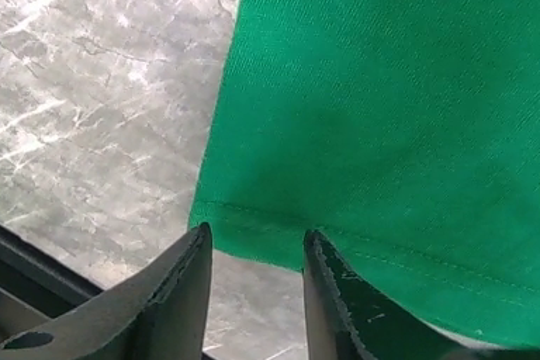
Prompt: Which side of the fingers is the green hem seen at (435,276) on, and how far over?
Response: Close to 5.1cm right.

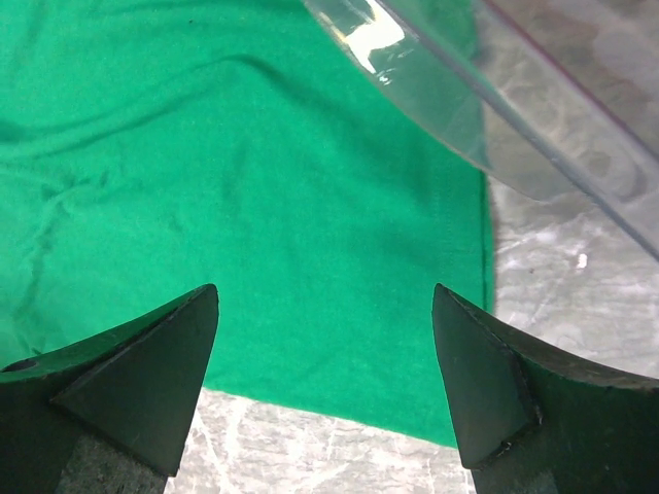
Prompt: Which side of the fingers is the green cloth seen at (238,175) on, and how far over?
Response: Close to 5.2cm left.

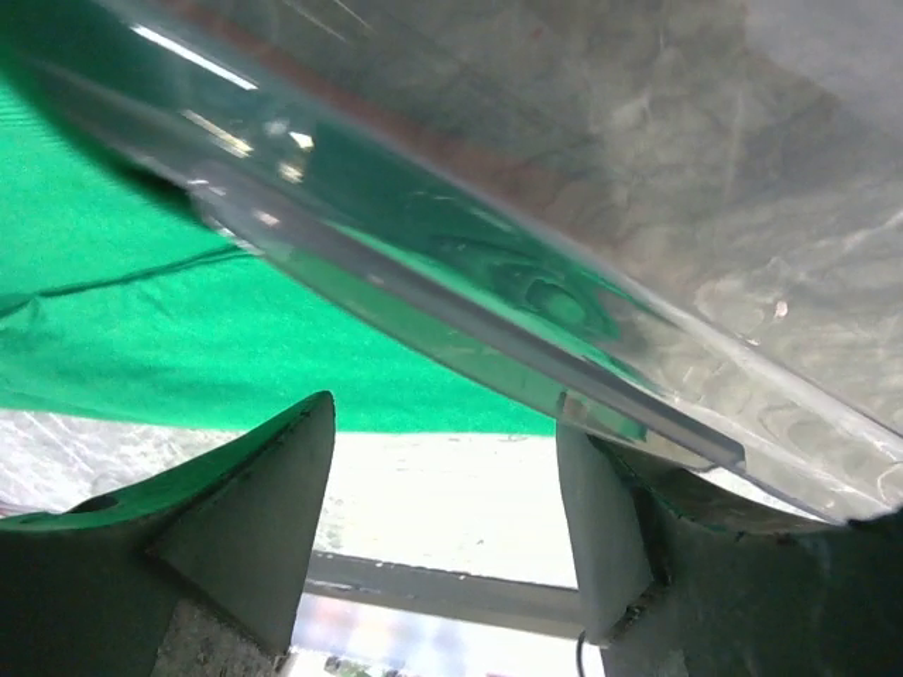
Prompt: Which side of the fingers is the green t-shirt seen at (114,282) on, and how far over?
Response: Close to 15.7cm left.

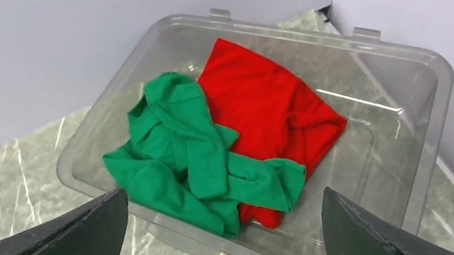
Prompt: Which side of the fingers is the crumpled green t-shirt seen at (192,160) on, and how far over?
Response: Close to 4.9cm left.

